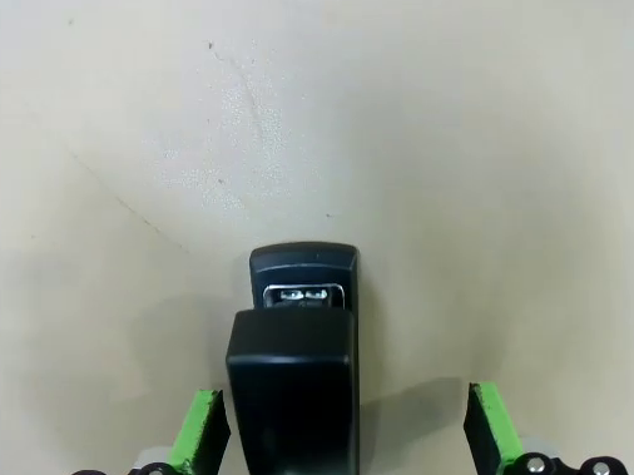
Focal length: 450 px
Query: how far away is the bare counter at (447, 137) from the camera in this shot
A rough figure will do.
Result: In this image, the depth of the bare counter at (447, 137) is roughly 13 centimetres.
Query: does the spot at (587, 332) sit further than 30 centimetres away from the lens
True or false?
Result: False.
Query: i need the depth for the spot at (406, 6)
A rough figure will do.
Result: The spot at (406, 6) appears at a camera distance of 12 centimetres.
